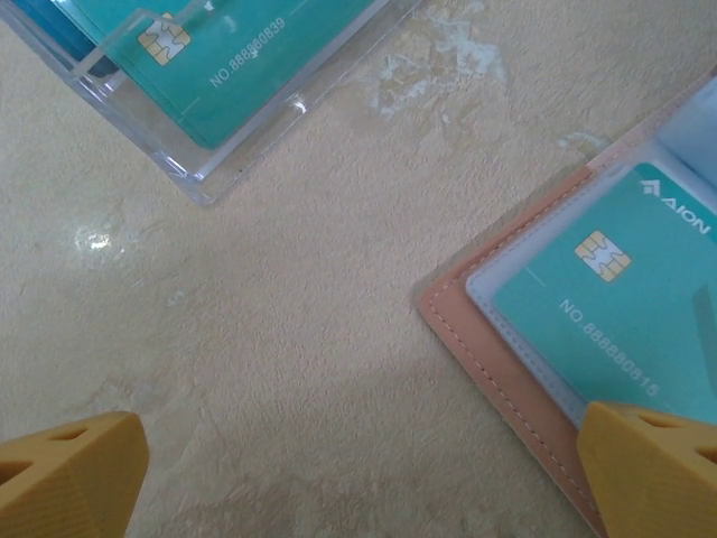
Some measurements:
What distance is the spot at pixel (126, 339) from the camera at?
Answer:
5.1 in.
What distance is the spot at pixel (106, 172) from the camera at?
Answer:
5.7 in.
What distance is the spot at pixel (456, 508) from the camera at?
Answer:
4.2 in.
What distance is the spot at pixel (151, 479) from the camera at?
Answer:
4.7 in.
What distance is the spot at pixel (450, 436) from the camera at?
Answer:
4.3 in.
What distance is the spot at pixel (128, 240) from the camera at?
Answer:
5.4 in.
